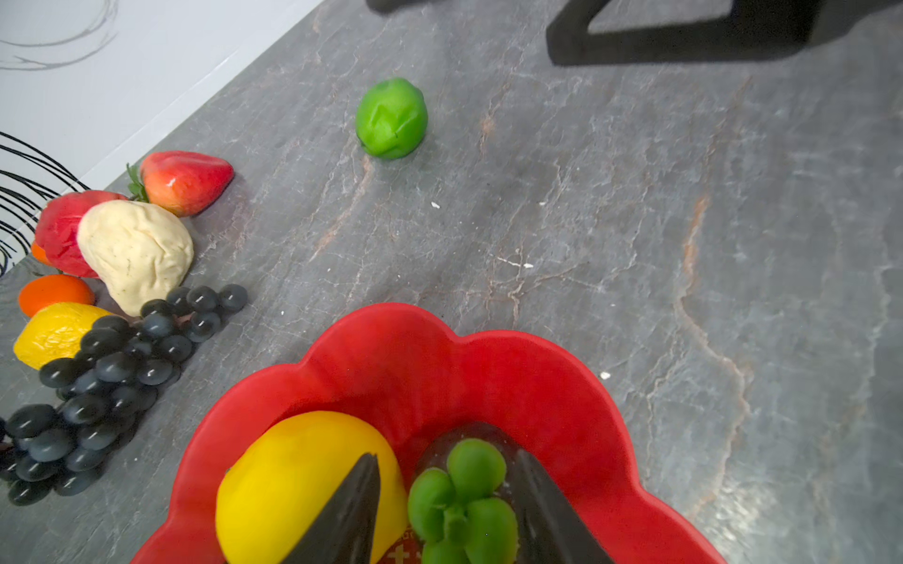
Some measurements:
### Were the photo reflected across its vertical midline, where would the yellow lemon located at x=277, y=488 end up, right or left?
right

### If you had to point to where the yellow lemon is, would you point left or right of centre?
left

### If you pan a magnifier upward starting at the photo's bottom edge, which of the green lime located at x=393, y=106 or the yellow lemon does it pass over first?
the yellow lemon

